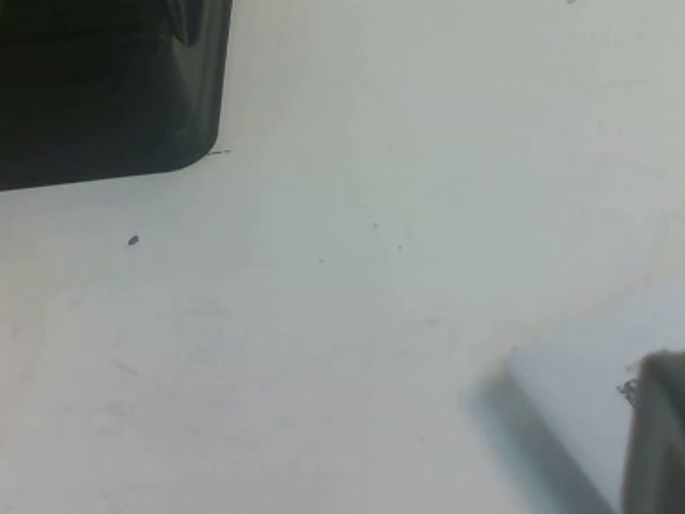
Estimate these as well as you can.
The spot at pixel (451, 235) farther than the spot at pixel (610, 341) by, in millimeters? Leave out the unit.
45
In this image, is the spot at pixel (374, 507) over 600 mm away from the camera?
No
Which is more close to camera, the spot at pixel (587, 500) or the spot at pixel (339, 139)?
spot at pixel (587, 500)
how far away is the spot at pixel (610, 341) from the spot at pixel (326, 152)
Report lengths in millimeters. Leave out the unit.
126
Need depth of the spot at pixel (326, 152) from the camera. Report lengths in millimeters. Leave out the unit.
376
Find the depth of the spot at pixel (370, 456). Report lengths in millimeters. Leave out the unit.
281
